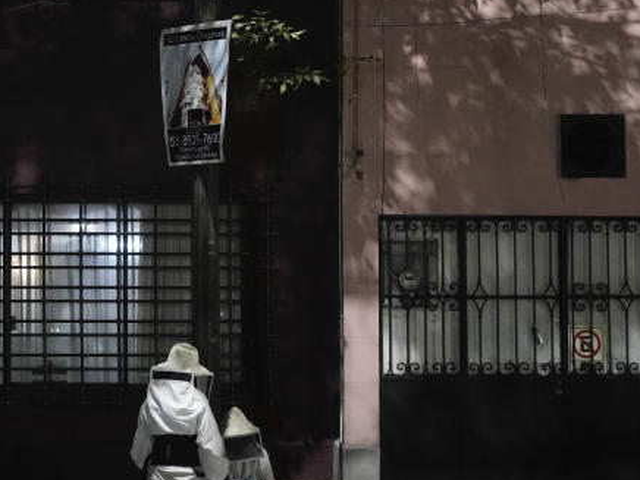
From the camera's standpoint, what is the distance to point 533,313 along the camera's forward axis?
11985mm

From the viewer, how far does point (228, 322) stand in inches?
459

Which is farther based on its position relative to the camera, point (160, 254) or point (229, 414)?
point (160, 254)

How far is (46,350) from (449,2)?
185 inches

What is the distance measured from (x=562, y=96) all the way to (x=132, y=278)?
4.12m

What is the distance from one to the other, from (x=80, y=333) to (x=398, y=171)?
10.3 ft

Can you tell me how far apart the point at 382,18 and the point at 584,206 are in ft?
7.99

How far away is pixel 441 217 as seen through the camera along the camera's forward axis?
11.9 meters

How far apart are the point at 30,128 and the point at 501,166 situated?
4.16m

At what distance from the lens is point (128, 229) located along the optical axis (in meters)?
11.7

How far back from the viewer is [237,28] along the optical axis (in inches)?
422

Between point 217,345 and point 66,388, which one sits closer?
point 217,345

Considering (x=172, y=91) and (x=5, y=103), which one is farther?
(x=5, y=103)

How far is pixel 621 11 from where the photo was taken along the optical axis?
11989mm

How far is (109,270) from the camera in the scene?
1172cm

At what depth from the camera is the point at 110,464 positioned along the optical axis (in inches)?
452

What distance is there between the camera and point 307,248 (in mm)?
11749

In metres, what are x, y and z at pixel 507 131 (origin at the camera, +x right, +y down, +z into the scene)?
(1.64, -0.96, 11.90)

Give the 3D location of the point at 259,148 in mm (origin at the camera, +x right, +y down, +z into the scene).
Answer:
(-537, -803, 11753)

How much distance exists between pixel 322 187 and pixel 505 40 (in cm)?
208

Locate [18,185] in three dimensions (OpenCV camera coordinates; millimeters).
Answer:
(-2651, -476, 11568)
